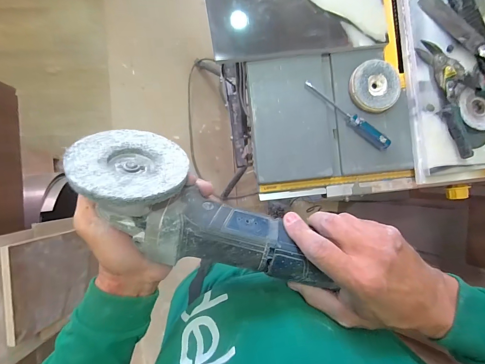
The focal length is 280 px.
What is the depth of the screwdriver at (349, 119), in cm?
54.3
